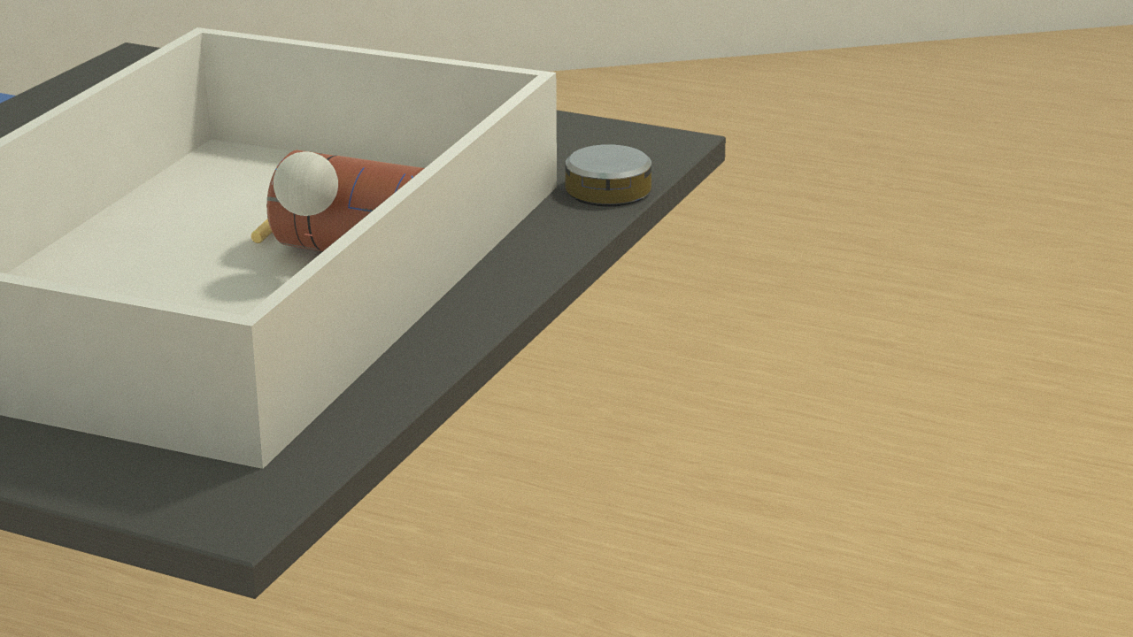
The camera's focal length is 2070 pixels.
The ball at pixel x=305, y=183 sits 5.9 ft from the camera.
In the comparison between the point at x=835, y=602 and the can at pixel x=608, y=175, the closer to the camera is the can at pixel x=608, y=175.
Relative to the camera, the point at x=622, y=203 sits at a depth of 6.6 ft.
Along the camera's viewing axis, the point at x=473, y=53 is 16.0 ft out.
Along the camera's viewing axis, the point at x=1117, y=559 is 9.9 ft out.
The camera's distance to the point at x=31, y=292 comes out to 5.2 ft.
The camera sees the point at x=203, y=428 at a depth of 5.2 ft.
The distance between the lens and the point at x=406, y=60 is 6.7 ft.
